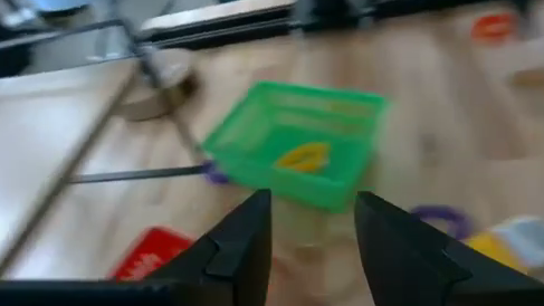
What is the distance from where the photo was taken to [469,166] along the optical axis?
1.053ft

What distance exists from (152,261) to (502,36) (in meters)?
0.474

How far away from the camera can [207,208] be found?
369 millimetres

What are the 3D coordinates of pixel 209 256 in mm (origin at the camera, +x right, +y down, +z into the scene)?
(-11, 19, 67)

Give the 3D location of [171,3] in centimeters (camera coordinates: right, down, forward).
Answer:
(-84.0, -124.7, 301.5)

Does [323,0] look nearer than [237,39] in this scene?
Yes

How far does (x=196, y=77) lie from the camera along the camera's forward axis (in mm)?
538

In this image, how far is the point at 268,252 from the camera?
9.3 centimetres

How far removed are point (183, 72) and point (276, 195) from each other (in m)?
0.262

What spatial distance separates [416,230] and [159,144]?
428 mm

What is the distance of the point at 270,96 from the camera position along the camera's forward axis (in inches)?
15.92

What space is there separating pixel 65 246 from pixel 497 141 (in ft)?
1.461

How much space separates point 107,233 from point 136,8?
10.523 ft

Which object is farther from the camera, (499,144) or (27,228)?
(499,144)

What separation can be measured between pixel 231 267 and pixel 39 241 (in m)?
0.425

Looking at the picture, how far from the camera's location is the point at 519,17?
0.254 meters

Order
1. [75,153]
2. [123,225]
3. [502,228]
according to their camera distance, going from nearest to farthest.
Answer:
[75,153]
[502,228]
[123,225]

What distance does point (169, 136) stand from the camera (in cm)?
47.3

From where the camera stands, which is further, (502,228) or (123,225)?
(123,225)

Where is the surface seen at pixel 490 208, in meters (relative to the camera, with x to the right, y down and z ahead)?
(0.178, 0.045, 0.289)

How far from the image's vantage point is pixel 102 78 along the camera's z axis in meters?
0.298

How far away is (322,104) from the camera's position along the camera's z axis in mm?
373

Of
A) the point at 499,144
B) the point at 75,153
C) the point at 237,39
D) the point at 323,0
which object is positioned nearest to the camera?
the point at 75,153
